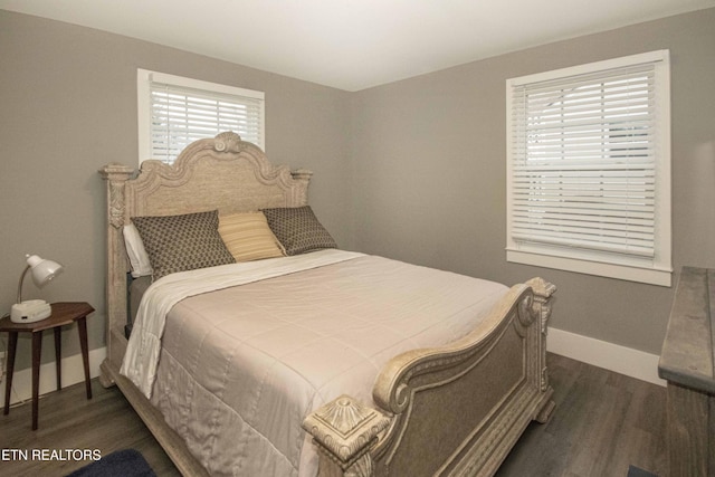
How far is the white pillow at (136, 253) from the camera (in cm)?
257.6
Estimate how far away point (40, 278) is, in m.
2.135
